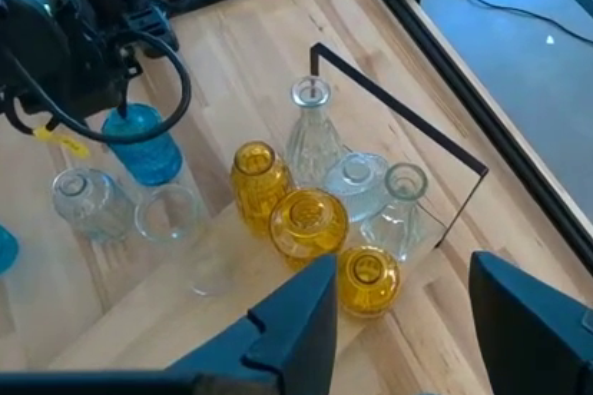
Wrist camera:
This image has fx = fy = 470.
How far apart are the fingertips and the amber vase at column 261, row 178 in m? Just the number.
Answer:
0.322
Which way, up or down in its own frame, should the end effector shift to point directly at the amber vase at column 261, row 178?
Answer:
down
